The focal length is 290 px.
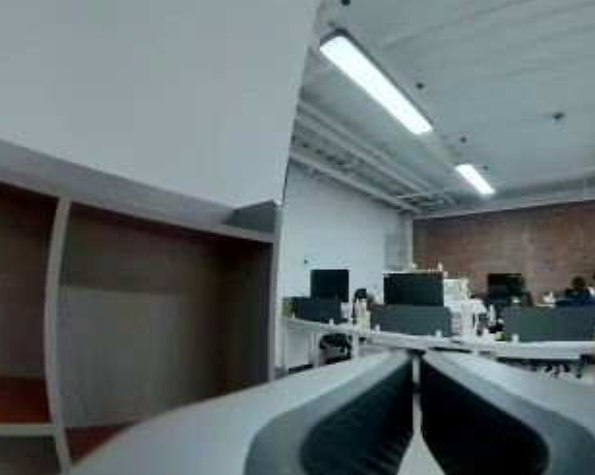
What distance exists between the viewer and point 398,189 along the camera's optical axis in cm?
447.7

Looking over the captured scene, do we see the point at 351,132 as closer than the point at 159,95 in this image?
No

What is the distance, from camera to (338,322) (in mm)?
2994

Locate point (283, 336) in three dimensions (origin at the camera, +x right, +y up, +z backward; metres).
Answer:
(-0.202, -1.206, -3.695)

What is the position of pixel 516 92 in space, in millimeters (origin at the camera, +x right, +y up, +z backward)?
(1829, 1301, -1858)

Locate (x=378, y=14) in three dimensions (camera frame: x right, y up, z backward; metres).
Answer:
(0.425, 1.474, -1.573)

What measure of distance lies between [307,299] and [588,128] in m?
3.751

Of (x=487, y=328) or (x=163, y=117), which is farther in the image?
(x=487, y=328)

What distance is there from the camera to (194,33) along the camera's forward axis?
472 millimetres

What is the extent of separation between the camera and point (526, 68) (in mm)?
1565

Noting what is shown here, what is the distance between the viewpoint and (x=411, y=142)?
3163mm

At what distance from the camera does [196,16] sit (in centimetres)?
47.1

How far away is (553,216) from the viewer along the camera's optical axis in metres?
3.325

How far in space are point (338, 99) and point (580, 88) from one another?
89.96 inches

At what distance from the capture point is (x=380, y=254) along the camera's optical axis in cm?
497.5

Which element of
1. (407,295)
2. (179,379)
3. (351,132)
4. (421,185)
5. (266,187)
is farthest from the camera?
(421,185)

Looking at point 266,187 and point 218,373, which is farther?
point 266,187

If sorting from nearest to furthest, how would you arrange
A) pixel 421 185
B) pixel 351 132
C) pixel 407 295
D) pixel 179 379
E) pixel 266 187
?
1. pixel 179 379
2. pixel 266 187
3. pixel 407 295
4. pixel 351 132
5. pixel 421 185

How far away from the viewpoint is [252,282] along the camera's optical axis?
0.442 metres

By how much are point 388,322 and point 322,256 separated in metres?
1.838

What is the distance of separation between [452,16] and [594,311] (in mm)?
2182

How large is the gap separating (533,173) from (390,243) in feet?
8.743

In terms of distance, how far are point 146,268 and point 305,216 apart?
365.7 cm
